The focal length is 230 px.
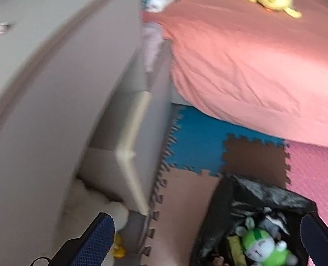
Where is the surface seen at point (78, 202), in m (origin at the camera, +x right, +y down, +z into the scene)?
(-0.255, 0.190, 0.615)

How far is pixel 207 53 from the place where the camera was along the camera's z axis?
2.428 feet

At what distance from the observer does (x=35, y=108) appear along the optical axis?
196 mm

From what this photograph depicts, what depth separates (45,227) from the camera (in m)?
0.23

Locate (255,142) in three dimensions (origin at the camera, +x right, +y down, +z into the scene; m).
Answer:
(0.404, 0.039, 0.965)

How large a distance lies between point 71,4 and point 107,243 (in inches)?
10.70

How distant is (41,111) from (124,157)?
0.29 meters

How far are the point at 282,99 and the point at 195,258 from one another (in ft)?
2.09

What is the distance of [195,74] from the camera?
80.6cm

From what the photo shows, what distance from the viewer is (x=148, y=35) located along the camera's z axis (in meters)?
0.66

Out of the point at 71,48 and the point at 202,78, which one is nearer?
the point at 71,48

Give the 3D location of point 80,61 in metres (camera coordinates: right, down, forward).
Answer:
(-0.104, -0.088, 0.259)

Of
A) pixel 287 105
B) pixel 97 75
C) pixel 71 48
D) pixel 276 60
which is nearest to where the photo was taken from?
pixel 71 48

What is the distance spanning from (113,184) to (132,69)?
1.023ft

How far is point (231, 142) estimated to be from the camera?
0.97 metres

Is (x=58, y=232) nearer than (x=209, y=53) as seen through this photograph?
Yes

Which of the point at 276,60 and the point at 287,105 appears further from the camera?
the point at 287,105

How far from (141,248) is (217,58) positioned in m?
0.71

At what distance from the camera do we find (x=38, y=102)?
0.20m

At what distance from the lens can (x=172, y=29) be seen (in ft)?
2.39

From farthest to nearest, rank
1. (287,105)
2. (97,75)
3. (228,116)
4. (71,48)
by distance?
(228,116)
(287,105)
(97,75)
(71,48)

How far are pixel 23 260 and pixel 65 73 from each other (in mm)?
205

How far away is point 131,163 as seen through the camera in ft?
1.69
